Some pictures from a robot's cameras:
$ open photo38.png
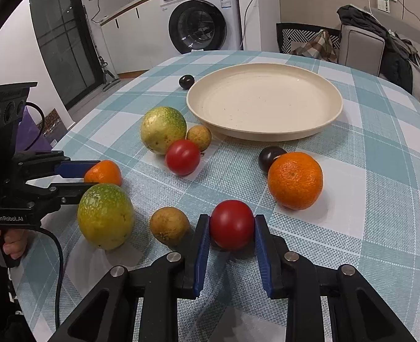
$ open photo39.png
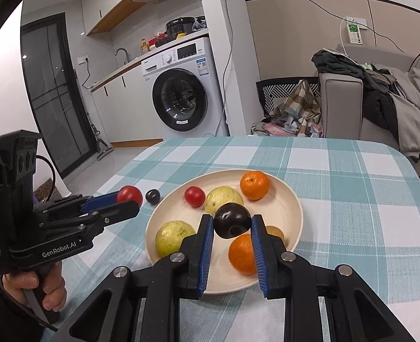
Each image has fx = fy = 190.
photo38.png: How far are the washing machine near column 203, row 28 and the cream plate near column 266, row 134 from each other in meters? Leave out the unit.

1.443

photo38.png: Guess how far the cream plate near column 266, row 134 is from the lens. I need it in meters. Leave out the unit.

0.158

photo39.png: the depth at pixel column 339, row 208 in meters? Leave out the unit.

0.209

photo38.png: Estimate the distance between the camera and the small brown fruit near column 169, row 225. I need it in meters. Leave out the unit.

0.118

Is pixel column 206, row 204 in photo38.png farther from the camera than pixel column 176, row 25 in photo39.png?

No

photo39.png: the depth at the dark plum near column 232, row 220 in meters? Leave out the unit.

0.113

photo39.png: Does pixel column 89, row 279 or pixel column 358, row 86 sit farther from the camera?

pixel column 358, row 86

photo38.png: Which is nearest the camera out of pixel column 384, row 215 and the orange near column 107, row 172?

pixel column 384, row 215

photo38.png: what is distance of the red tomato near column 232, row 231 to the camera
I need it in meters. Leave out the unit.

0.103

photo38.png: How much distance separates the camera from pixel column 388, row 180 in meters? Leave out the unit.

0.124

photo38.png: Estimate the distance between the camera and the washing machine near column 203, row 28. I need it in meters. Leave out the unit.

1.138

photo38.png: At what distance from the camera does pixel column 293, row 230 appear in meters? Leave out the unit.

0.122

